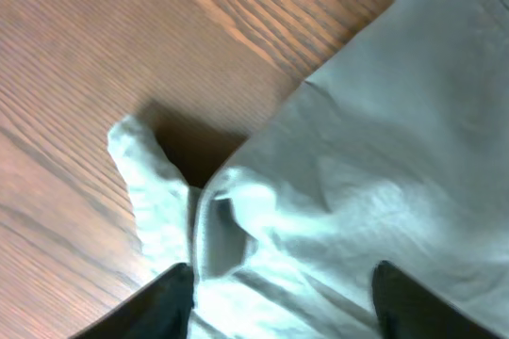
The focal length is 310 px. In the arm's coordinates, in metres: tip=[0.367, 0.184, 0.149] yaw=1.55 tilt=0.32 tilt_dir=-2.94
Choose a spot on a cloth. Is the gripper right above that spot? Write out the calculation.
Cloth: at (409, 168)
Spot straight below the gripper: (295, 182)
Error right in the picture ≈ 0.091 m
Error up in the picture ≈ 0.014 m
Picture right, in the arm's axes = (cos(yaw), sin(yaw)) = (cos(1.55), sin(1.55)) = (0.021, 1.000)
Picture up, in the arm's axes = (-sin(yaw), cos(yaw)) = (-1.000, 0.021)
Move = error right * picture right + error up * picture up = 0.091 * (0.021, 1.000) + 0.014 * (-1.000, 0.021) = (-0.012, 0.091) m
Target = tip + move = (0.367, 0.184) + (-0.012, 0.091) = (0.355, 0.275) m
Length of the move = sqrt((-0.012)^2 + 0.091^2) = 0.092 m
Lined up (within 0.02 m)? 0.092 >= 0.02, so no
